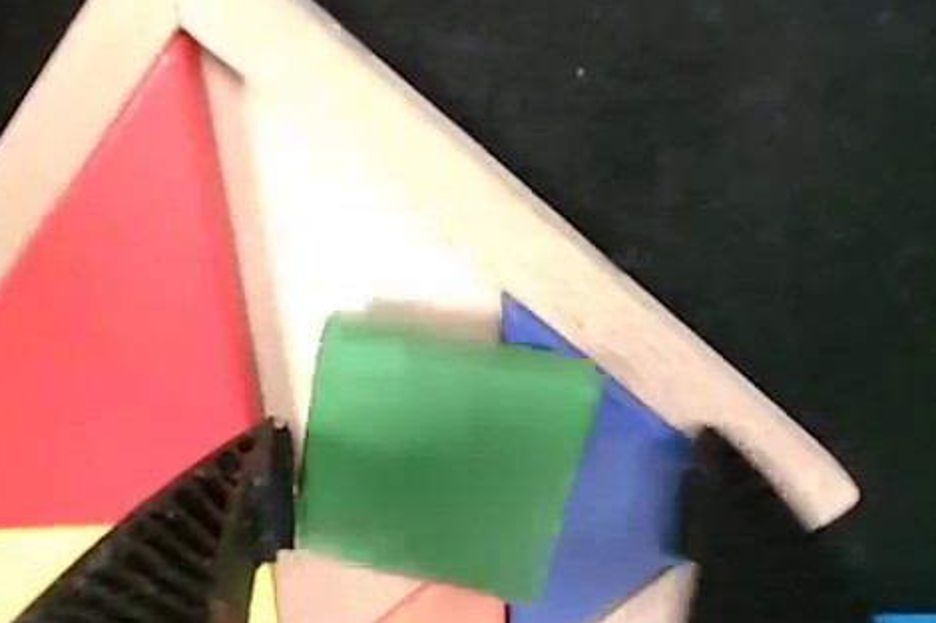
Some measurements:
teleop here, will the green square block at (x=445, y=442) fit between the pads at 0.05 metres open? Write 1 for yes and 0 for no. 1
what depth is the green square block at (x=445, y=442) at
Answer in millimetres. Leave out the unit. 126
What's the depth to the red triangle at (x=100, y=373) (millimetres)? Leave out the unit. 133
